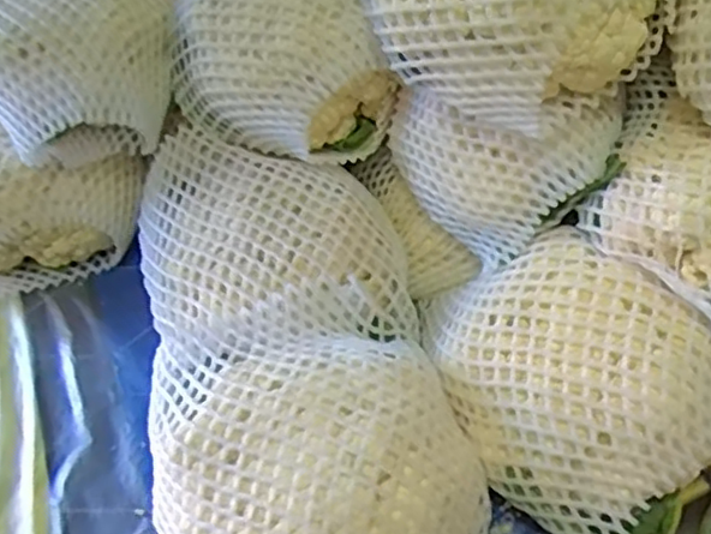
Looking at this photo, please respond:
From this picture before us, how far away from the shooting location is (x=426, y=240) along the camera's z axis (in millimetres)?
626

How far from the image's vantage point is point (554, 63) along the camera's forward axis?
1.519 feet

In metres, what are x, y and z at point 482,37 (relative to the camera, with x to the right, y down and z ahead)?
(0.080, -0.144, 0.462)

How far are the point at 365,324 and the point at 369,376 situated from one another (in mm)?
69

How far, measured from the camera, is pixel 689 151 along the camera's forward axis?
0.482m

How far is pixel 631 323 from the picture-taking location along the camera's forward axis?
475 mm

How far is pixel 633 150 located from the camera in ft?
1.654

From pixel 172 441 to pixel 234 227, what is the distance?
18.0 centimetres

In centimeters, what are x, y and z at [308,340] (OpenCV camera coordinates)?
(-3.2, 5.1, 52.7)

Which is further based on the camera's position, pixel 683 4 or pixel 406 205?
pixel 406 205

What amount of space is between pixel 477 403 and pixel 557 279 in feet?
0.337

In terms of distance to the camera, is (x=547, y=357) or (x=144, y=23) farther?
(x=144, y=23)

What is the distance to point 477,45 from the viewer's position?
1.535ft

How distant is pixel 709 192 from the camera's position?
44.9 centimetres

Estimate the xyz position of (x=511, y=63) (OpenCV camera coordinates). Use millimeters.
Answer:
(99, -131, 470)

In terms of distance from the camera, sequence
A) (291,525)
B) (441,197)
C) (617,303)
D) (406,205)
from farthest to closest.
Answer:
(406,205) → (441,197) → (617,303) → (291,525)

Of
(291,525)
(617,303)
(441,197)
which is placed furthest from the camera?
(441,197)

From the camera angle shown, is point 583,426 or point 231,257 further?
point 231,257

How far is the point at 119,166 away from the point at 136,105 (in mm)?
88

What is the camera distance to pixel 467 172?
54.8cm

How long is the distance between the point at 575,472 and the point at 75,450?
39.0 centimetres

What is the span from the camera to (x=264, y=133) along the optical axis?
619mm

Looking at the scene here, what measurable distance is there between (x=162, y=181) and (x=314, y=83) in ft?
0.534
